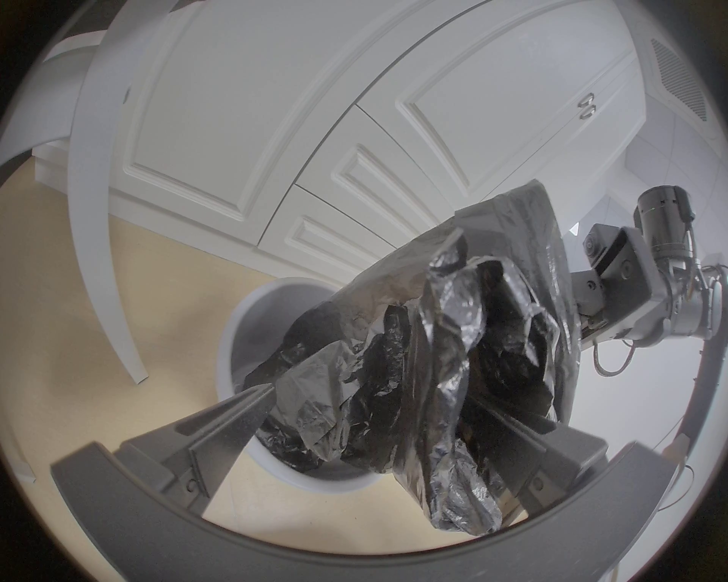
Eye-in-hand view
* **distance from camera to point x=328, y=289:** 10.1 inches
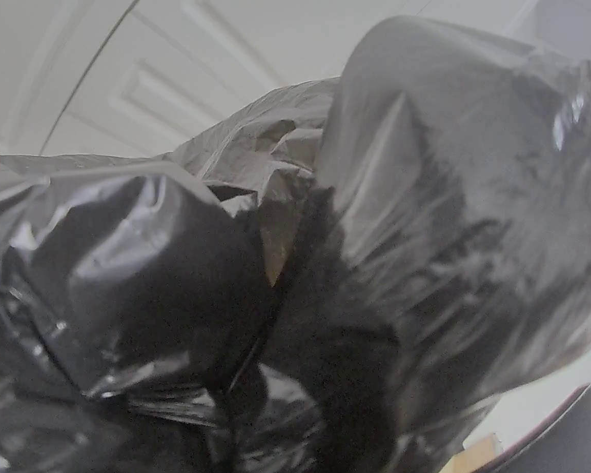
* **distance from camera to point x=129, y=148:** 14.9 inches
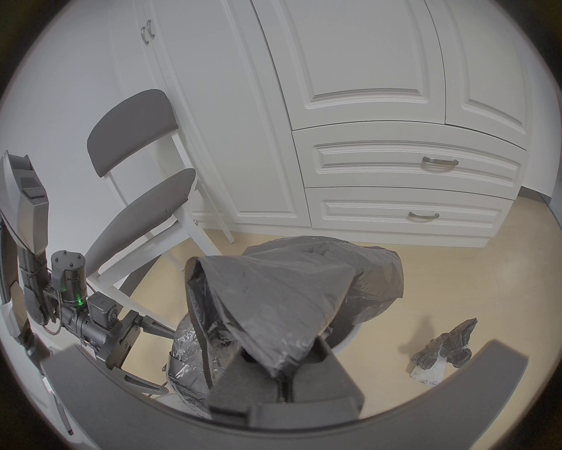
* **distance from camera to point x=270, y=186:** 20.7 inches
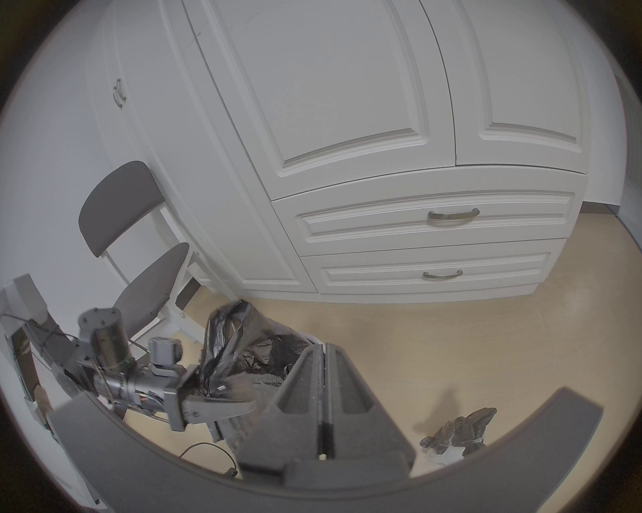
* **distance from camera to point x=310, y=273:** 21.5 inches
